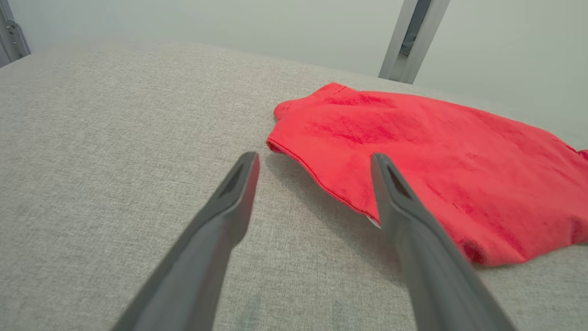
Operator: closest to cam between point (145, 24) and point (183, 167)?
Robot: point (183, 167)
Operator: closest to cam between point (184, 168) and point (263, 141)?
Robot: point (184, 168)
Operator: closest to cam between point (103, 5) and point (219, 265)?
Robot: point (219, 265)
Operator: How much distance separates the camera from point (7, 261)?
Robot: approximately 157 millimeters
Operator: How far do you reckon point (7, 261) is from point (183, 167)?
Robot: approximately 111 millimeters
